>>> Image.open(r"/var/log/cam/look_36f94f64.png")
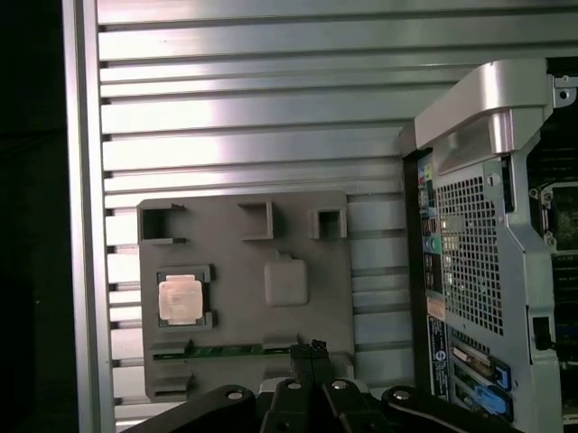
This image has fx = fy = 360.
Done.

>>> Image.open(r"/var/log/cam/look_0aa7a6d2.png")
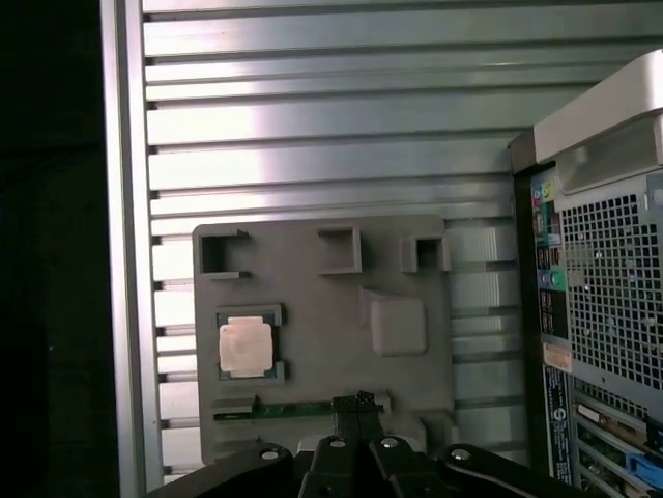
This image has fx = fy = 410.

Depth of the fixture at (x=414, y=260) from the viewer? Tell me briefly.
It's roughly 12.4 inches from the lens.
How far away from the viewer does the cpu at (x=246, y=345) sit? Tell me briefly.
Depth: 13.2 inches.
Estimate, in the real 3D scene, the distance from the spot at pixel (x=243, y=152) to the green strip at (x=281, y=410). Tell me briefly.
Close to 8.7 inches.
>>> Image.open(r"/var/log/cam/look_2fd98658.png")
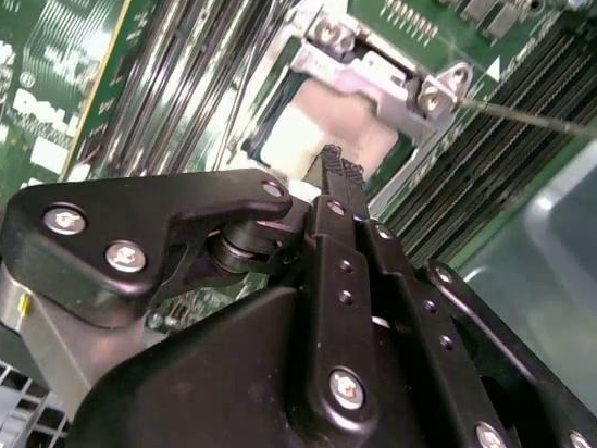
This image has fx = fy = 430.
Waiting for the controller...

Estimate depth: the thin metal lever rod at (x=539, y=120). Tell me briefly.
6.5 inches.
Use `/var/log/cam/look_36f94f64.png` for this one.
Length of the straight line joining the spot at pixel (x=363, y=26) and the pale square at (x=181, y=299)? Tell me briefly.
Looks like 13.7 inches.
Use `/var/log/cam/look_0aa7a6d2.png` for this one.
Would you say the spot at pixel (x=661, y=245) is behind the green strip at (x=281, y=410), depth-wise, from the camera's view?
Nope
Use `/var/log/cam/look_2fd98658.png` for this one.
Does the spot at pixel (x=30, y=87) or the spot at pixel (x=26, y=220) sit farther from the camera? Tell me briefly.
That's the spot at pixel (x=30, y=87).
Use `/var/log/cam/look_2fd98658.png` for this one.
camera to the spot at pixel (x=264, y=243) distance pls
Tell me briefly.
4.4 inches.
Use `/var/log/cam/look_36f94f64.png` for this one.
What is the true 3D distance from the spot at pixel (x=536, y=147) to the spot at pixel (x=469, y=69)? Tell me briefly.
~4.4 inches
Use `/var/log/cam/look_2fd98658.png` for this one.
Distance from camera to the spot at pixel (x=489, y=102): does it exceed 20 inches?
Nope
